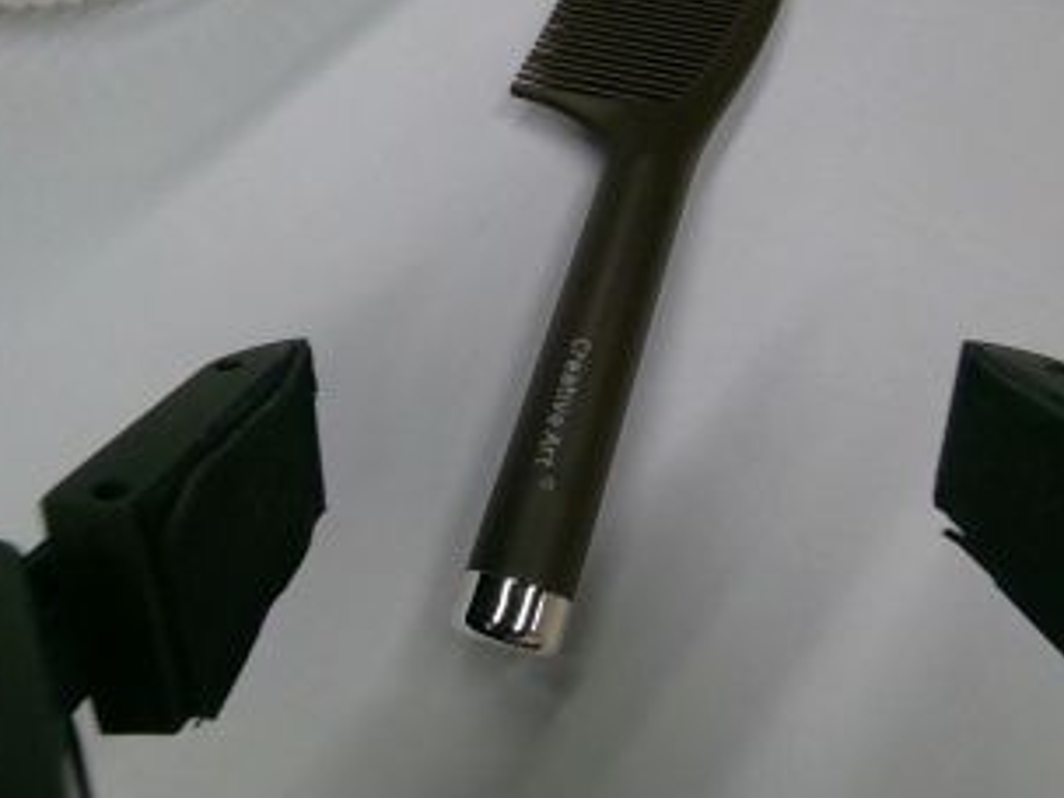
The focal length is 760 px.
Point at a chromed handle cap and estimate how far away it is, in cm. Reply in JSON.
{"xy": [509, 614], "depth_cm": 11.9}
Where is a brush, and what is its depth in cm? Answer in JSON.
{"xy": [642, 57], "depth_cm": 17.6}
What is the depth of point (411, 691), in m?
0.134
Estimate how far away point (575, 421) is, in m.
0.132
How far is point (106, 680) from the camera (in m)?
0.067
